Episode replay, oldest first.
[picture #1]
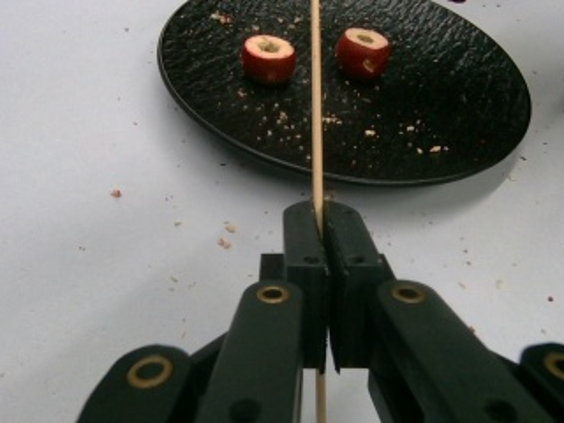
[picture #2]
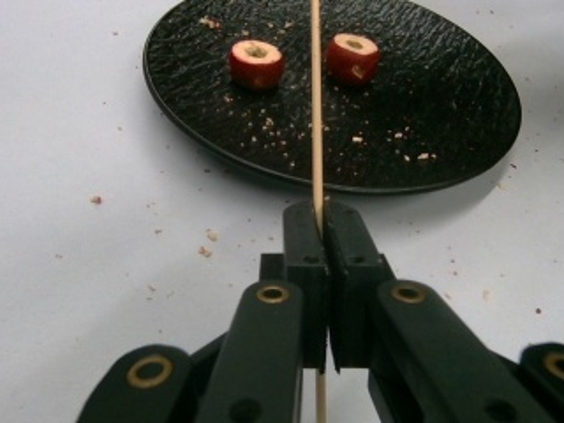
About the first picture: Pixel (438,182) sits 163mm from the camera.
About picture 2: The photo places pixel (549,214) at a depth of 190mm.
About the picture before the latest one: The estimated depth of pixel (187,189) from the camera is 175mm.
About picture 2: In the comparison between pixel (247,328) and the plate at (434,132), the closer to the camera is pixel (247,328).
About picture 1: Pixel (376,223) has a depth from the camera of 174mm.
